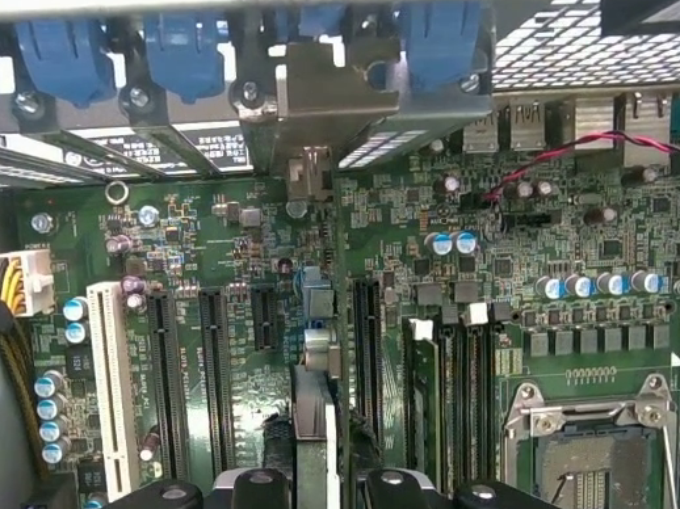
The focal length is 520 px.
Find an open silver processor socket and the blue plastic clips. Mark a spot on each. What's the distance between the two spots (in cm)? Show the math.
Open silver processor socket: pixel (586, 450), depth ≈ 21.9 cm
Blue plastic clips: pixel (68, 57), depth ≈ 8.0 cm
Gap in the image plane ≈ 19.4 cm
Depth gap = 21.9 − 8.0 = 13.9 cm
Straight-line distance = √(gap in the image plane² + depth gap²) = √(19.4² + 13.9²) = 23.9 cm
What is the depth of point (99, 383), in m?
0.20
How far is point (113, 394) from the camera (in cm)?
20.0
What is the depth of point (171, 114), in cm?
9.6
